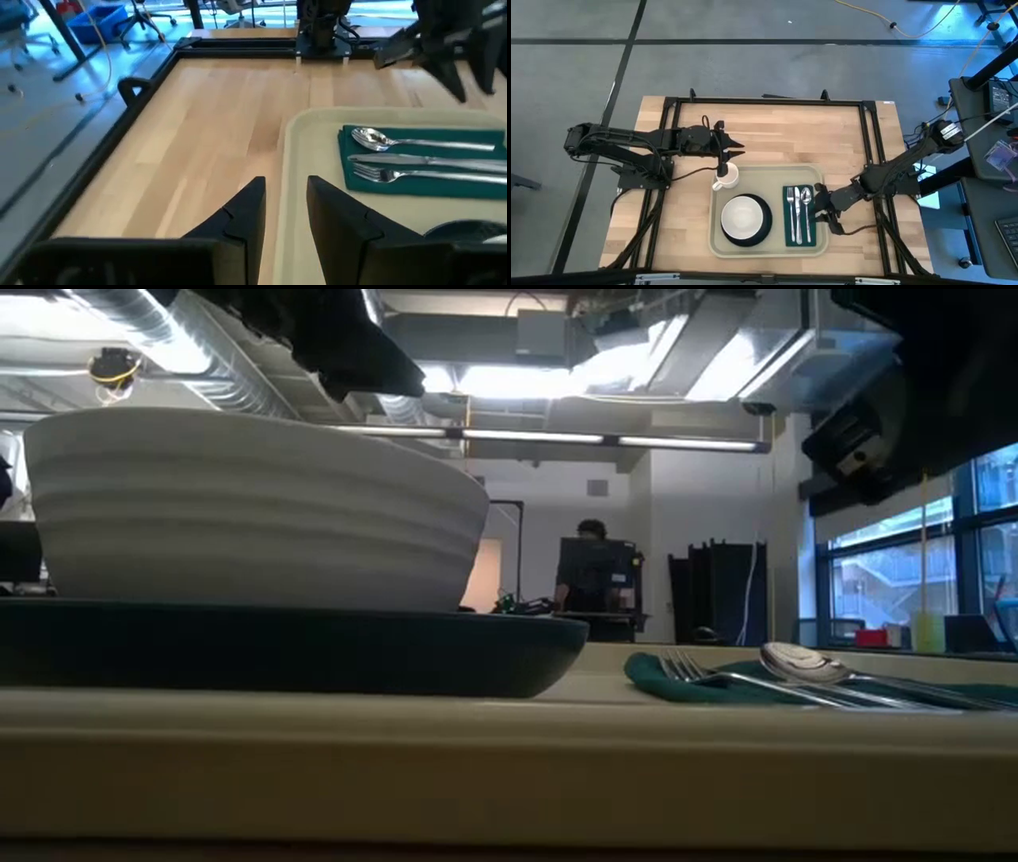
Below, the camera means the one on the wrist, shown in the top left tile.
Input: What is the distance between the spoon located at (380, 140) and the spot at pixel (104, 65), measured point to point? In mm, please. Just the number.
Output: 2750
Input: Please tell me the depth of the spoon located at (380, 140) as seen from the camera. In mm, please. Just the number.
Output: 394
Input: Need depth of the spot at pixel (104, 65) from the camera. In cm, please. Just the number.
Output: 245.2
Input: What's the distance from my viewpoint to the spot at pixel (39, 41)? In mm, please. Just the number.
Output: 2696
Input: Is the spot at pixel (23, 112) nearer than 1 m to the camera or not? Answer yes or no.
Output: no
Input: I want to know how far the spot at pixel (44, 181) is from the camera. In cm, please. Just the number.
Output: 149.4
